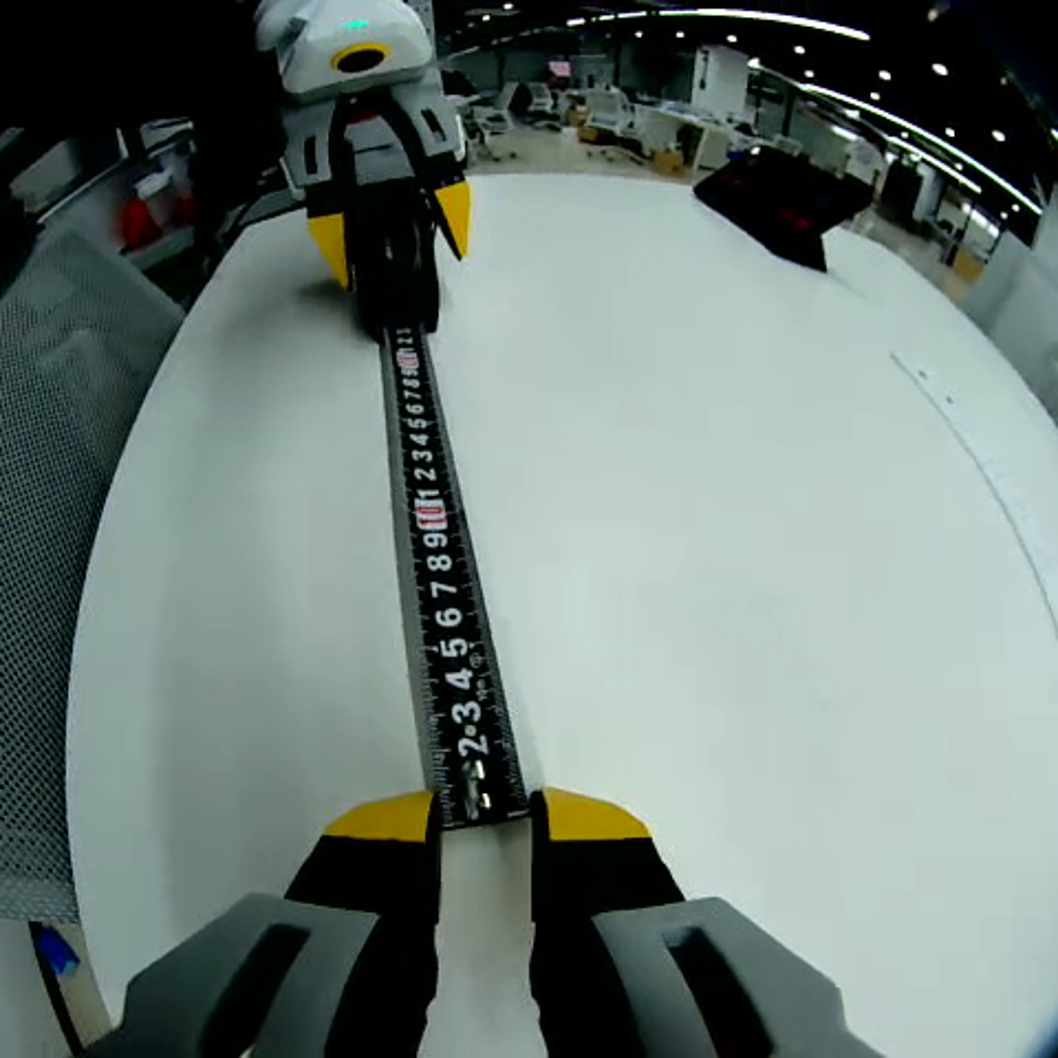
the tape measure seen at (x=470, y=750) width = 25 mm.
